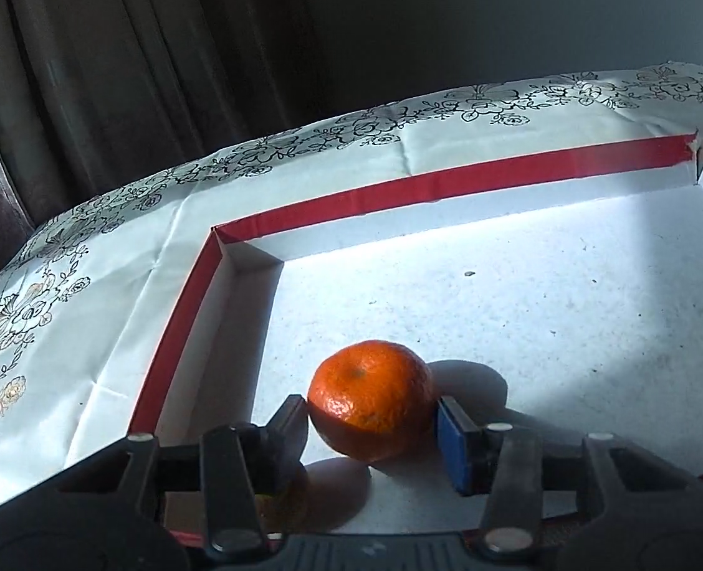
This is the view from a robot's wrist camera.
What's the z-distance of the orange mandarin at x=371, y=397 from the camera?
13.6 cm

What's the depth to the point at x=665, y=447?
13.1 cm

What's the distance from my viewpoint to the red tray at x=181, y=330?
21.6 cm

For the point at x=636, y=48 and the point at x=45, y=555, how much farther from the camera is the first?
78.0 cm

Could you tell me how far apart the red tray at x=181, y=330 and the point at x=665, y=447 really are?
21.6 cm

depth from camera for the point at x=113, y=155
62.1 cm

